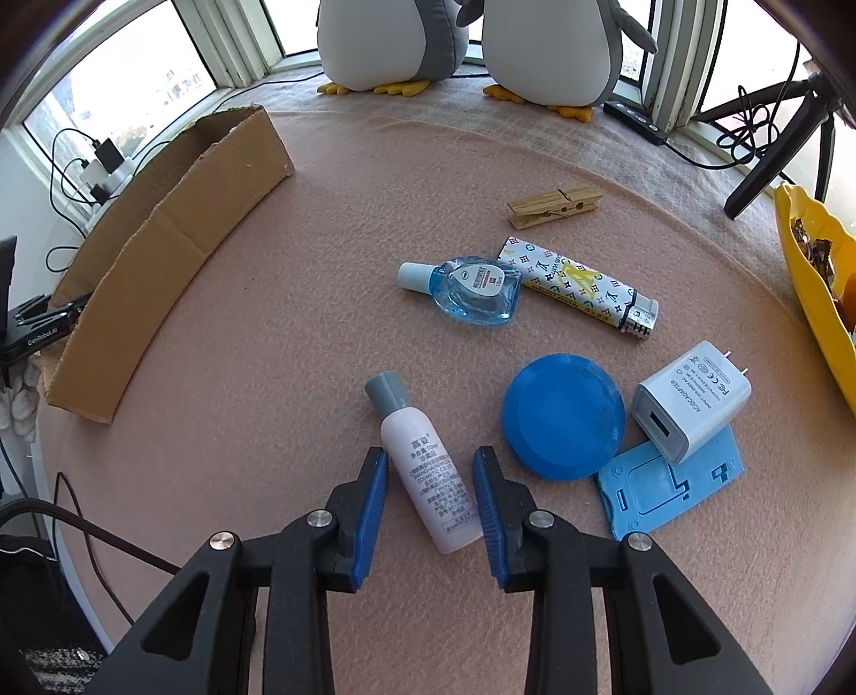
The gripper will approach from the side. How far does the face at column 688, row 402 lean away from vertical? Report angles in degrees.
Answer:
65
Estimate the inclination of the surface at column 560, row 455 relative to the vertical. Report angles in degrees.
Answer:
88
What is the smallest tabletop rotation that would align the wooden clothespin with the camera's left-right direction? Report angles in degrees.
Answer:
20
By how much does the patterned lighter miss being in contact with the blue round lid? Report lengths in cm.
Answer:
2.5
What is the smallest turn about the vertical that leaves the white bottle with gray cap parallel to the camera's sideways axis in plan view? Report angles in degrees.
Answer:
63
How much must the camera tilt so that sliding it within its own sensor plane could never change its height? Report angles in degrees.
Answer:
25
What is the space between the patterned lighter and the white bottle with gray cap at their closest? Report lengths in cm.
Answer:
7.1
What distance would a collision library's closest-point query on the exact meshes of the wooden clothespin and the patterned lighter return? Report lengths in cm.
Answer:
1.7
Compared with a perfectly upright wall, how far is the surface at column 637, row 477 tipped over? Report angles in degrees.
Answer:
87
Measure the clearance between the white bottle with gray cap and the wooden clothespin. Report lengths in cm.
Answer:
10.3
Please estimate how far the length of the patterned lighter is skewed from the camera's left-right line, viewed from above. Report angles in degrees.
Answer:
29
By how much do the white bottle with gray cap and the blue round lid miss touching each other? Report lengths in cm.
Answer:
2.2
